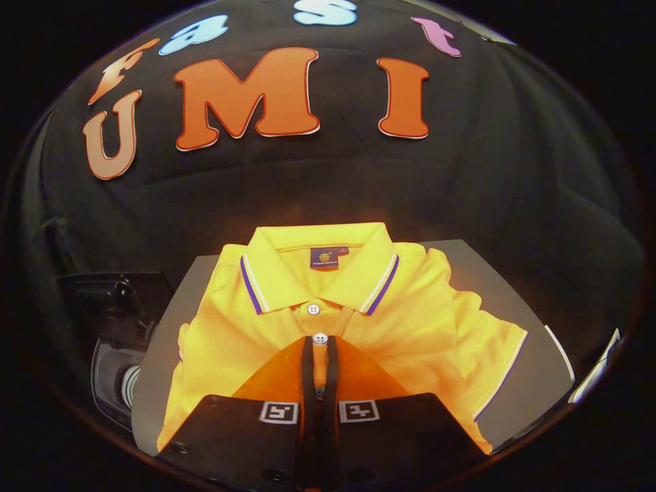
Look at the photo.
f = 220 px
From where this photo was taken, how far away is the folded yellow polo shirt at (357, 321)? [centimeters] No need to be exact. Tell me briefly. In camera coordinates, the folded yellow polo shirt at (357, 321) has a depth of 17 centimeters.
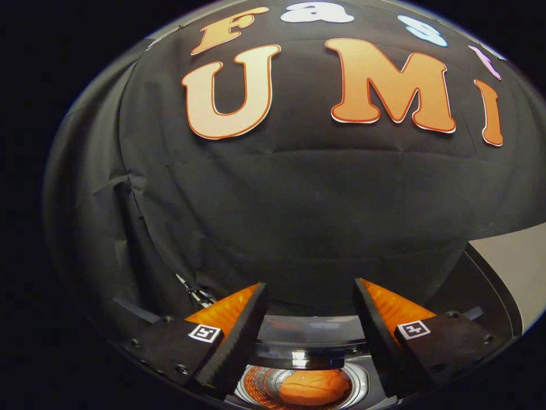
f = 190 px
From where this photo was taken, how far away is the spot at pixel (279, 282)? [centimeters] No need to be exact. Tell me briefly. In camera coordinates, the spot at pixel (279, 282) has a depth of 72 centimeters.
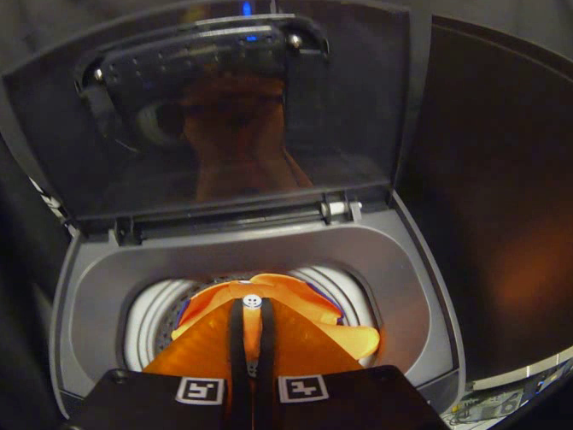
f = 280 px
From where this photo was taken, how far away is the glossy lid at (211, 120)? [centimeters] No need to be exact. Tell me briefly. In camera coordinates, the glossy lid at (211, 120) has a depth of 23 centimeters.
